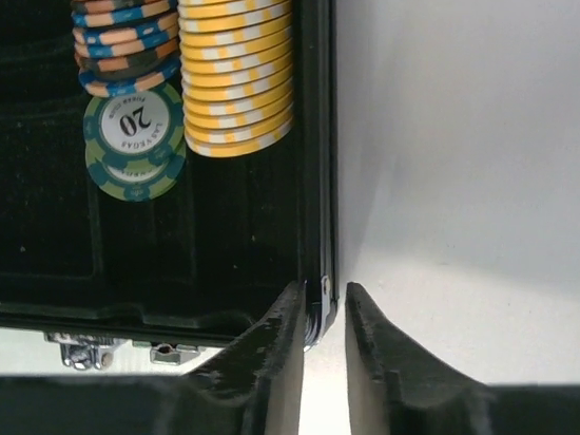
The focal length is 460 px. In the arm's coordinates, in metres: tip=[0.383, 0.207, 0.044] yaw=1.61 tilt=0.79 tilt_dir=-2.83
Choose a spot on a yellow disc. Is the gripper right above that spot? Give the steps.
Yellow disc: at (247, 19)
Spot straight below the gripper: (338, 278)
Offset right in the image ≈ -0.026 m
Offset up in the image ≈ 0.086 m
Image right, in the arm's axes = (cos(yaw), sin(yaw)) = (cos(1.61), sin(1.61)) = (-0.039, 0.999)
Image up, in the arm's axes = (-sin(yaw), cos(yaw)) = (-0.999, -0.039)
Move = offset right × image right + offset up × image up = -0.026 × (-0.039, 0.999) + 0.086 × (-0.999, -0.039) = (-0.085, -0.029) m
Goal = tip + move = (0.383, 0.207) + (-0.085, -0.029) = (0.298, 0.178) m
Length of the move = √((-0.085)² + (-0.029)²) = 0.090 m
Lined up (within 0.02 m)? 0.090 ≥ 0.02, so no
